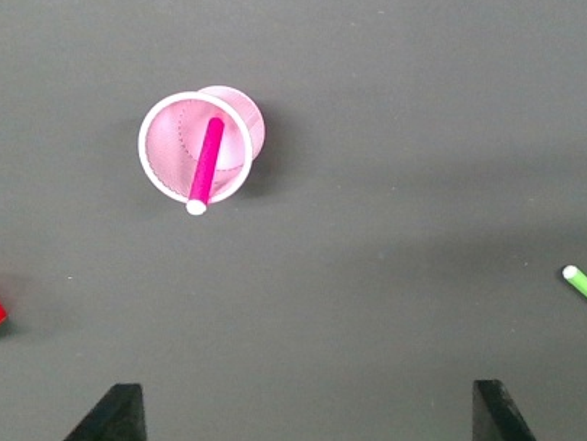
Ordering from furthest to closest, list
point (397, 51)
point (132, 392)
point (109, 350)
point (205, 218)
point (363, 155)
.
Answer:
point (109, 350) > point (205, 218) > point (363, 155) > point (397, 51) > point (132, 392)

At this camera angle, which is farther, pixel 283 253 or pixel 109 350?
pixel 109 350

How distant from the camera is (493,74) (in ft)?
1.65

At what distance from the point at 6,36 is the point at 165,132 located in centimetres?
18.2

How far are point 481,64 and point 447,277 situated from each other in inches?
8.46

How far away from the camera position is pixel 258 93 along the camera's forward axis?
20.86 inches

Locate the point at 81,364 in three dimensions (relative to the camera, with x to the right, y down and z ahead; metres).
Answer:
(-0.230, 0.158, 0.640)

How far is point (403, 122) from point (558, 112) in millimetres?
148

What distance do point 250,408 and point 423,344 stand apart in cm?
20.8

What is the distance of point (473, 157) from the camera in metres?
0.53

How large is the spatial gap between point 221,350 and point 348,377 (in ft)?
0.47

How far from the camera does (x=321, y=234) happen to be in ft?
1.86

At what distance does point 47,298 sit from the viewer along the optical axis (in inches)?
24.29

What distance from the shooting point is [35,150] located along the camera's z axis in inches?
22.30

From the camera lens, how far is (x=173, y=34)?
20.47 inches

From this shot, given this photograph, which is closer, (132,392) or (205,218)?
(132,392)

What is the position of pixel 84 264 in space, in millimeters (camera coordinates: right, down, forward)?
(-214, 45, 601)

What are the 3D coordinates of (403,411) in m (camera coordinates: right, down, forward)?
(0.124, 0.213, 0.624)

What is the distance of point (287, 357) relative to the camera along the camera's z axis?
61.5cm

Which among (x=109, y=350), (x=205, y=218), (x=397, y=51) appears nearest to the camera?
(x=397, y=51)

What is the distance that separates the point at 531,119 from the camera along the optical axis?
0.51 m

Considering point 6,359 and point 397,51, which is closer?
point 397,51

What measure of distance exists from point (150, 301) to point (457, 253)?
324mm
